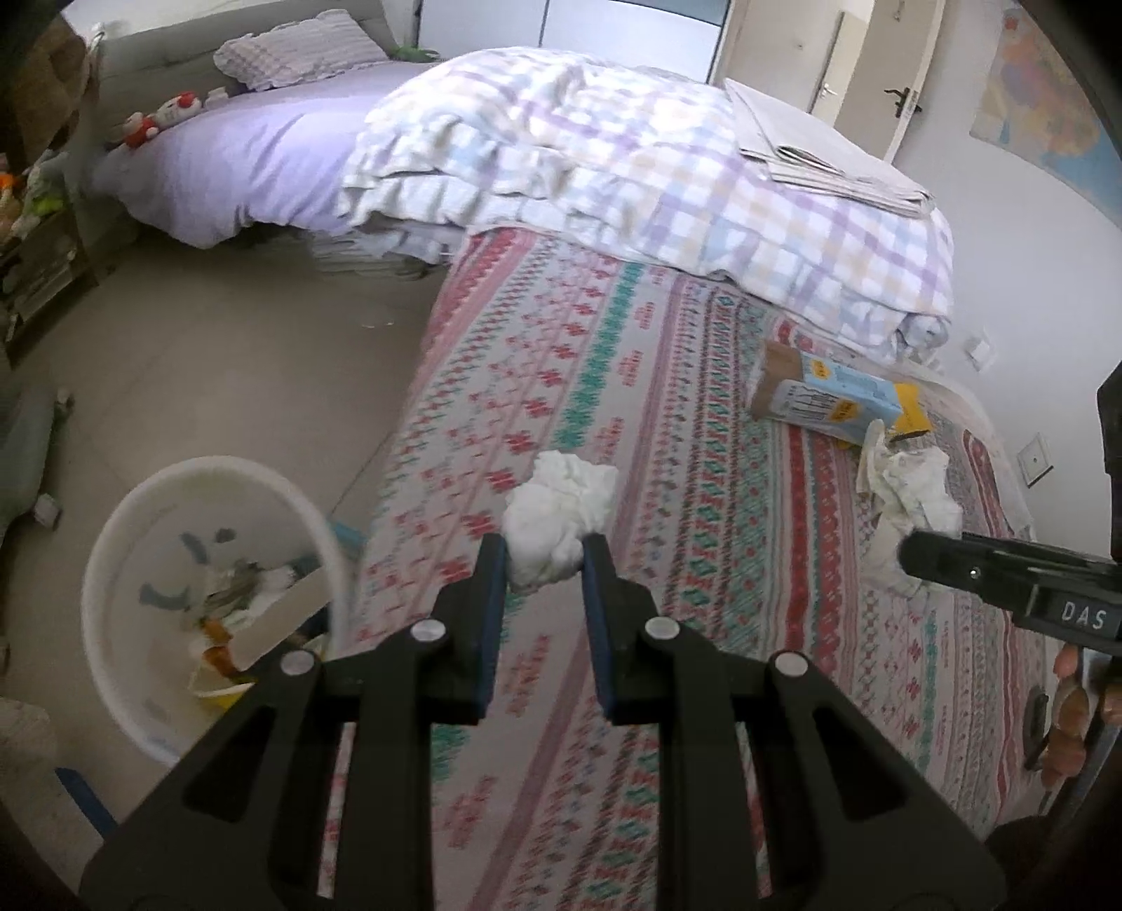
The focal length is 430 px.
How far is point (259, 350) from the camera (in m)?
0.658
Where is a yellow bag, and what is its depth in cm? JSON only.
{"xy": [911, 415], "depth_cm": 28.2}
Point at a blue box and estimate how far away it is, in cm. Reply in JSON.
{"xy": [827, 399], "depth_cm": 25.0}
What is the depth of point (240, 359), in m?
0.637
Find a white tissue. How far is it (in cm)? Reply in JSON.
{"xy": [557, 514], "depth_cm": 12.2}
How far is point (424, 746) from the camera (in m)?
0.053
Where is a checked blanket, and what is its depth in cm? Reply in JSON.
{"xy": [630, 176], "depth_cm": 32.4}
